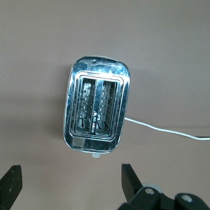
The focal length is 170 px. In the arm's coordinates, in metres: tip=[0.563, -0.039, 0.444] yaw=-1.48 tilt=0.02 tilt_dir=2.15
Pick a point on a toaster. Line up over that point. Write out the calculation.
Toaster: pixel (97, 109)
Spot straight below the gripper: (80, 113)
Offset right in the image ~ 0.045 m
Offset up in the image ~ 0.013 m
Image right, in the arm's axes = (cos(yaw), sin(yaw)) = (cos(-1.48), sin(-1.48)) = (0.091, -0.996)
Image up, in the arm's axes = (-sin(yaw), cos(yaw)) = (0.996, 0.091)
Move = offset right * image right + offset up * image up = 0.045 * (0.091, -0.996) + 0.013 * (0.996, 0.091) = (0.017, -0.044) m
Target = tip + move = (0.563, -0.039) + (0.017, -0.044) = (0.580, -0.083) m
Length of the move = sqrt(0.017**2 + (-0.044)**2) = 0.047 m
Lined up already (within 0.02 m)? 0.047 >= 0.02, so no
